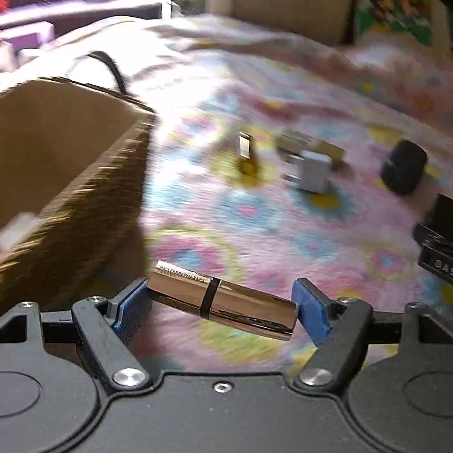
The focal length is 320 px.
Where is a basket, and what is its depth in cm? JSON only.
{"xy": [86, 204], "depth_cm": 16.4}
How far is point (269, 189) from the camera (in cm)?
31.1
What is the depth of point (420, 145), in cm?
39.7
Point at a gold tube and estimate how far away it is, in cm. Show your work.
Position in the image: (224, 299)
Endpoints: (216, 321), (228, 281)
Size in pixels = √((228 - 216)² + (321 - 281)²) = 42 px
Real size ≈ 1.8 cm
Depth = focal length · real size / size in pixels = 320 · 1.8 / 42 = 13.7 cm
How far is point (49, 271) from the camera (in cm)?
15.8
